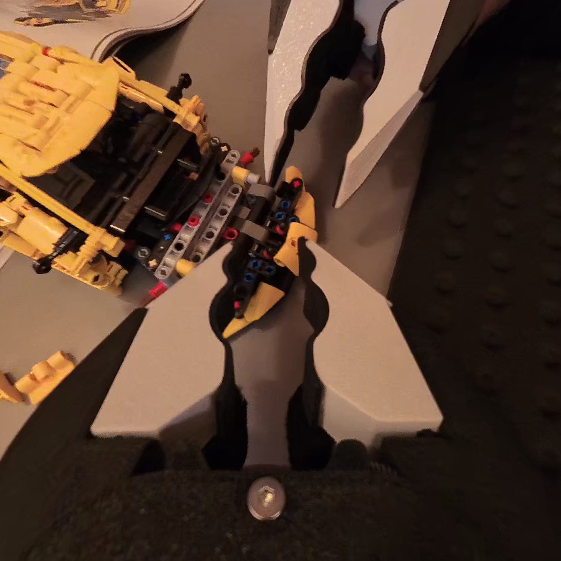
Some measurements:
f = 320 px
The surface at (114,118) is how far from the camera in millimeters? Answer in a sentence.
The distance between the lens and the surface at (114,118) is 171 mm.
I'd like the distance from the camera to the surface at (444,381). I need it in millimeters. Answer in a sentence.
The range from the camera to the surface at (444,381) is 75 mm.
Compute the depth of the surface at (19,13) in camera coordinates. I need it in millimeters. Answer in a sentence.
From the viewpoint of this photo, the surface at (19,13) is 242 mm away.
Distance, the surface at (114,118) to the surface at (444,381) in millimeters? Answer in a sentence.
The surface at (114,118) and the surface at (444,381) are 194 mm apart.
Farther one, the surface at (70,62) or the surface at (12,46)? Answer in a sentence.
Between the surface at (70,62) and the surface at (12,46), the greater distance from the camera belongs to the surface at (12,46).
Tell me how far into the scene the surface at (171,248) sits, measured from the camera. I need it in millimeters. Tell me briefly.
The scene depth at the surface at (171,248) is 167 mm.
Need depth of the surface at (234,396) from the camera. I need it in millimeters. Answer in a sentence.
From where the picture was taken, the surface at (234,396) is about 164 mm away.
distance the surface at (19,13) and the surface at (12,46)
I need it in millimeters. Answer in a sentence.
distance from the surface at (19,13) to the surface at (12,46) is roughly 100 mm
